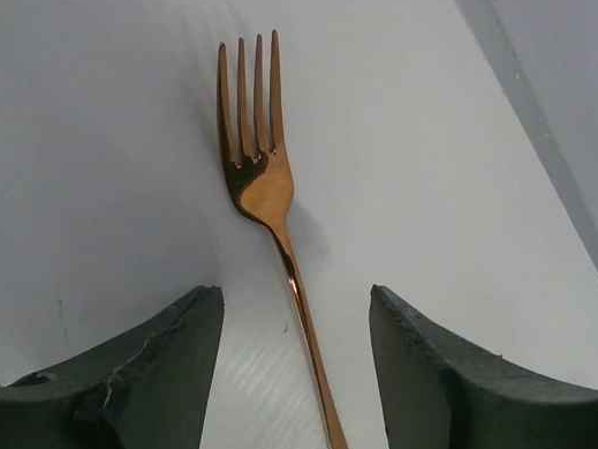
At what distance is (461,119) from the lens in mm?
202

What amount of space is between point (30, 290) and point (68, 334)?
0.057 feet

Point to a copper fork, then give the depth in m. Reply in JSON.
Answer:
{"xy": [265, 184], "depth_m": 0.153}

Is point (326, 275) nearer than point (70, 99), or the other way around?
point (70, 99)

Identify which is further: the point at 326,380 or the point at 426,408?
the point at 326,380

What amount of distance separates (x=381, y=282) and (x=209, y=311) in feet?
0.29

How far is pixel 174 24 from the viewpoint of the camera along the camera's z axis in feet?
0.42

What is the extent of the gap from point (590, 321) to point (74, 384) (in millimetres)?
354

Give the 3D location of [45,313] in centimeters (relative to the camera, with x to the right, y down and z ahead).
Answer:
(-7.2, 2.5, 12.5)

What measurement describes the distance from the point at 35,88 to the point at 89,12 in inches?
0.95

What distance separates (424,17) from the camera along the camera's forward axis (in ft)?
0.59

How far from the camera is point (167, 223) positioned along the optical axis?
0.457 feet

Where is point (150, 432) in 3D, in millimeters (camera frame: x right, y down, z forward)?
(-27, 38, 81)

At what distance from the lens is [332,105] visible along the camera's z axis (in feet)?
0.54

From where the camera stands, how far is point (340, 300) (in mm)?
185

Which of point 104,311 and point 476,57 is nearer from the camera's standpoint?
point 104,311

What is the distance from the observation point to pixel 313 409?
0.622 feet

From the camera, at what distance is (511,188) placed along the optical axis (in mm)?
234
